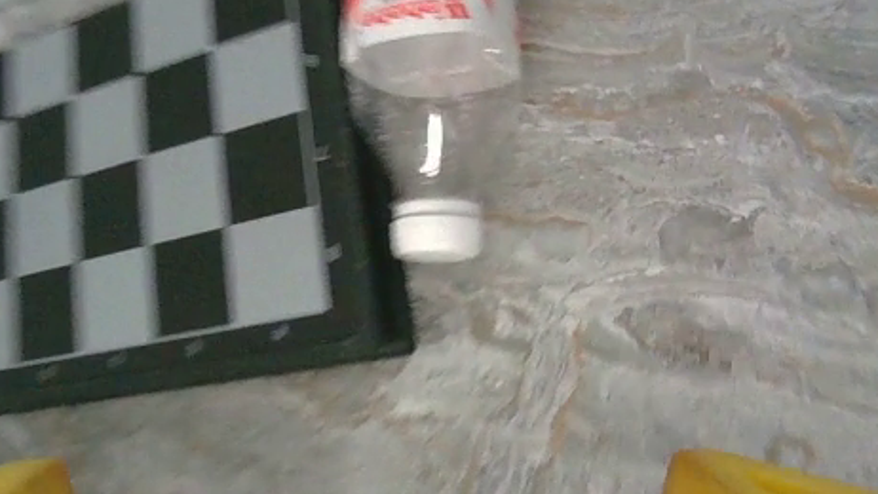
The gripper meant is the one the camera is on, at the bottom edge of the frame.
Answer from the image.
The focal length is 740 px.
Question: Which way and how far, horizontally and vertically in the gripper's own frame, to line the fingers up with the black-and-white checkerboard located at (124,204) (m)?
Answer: 0.10 m to the left and 0.06 m down.

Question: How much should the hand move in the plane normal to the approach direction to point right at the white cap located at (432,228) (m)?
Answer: 0.02 m to the right and 0.05 m down.

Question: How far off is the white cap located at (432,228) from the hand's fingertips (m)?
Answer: Approximately 0.17 m.

